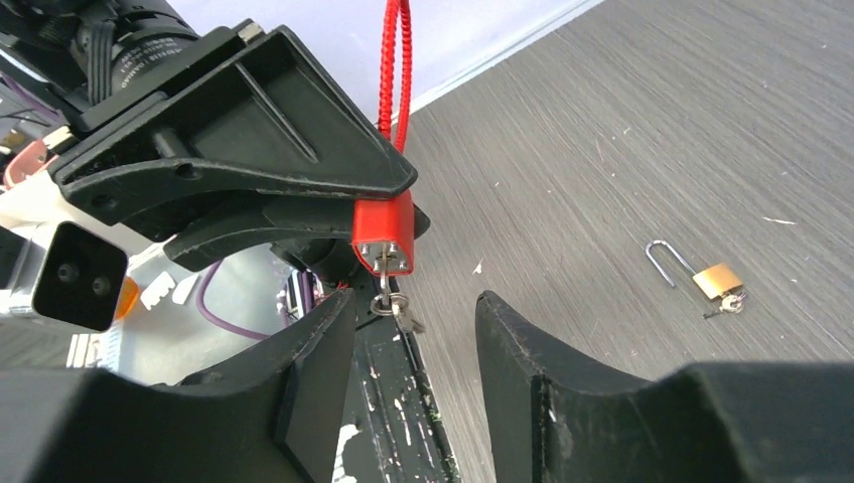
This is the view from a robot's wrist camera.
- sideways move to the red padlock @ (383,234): Left 0.01m.
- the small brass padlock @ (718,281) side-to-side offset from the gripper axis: Right 0.27m.
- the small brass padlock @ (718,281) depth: 0.39m.
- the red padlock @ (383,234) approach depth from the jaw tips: 0.02m.
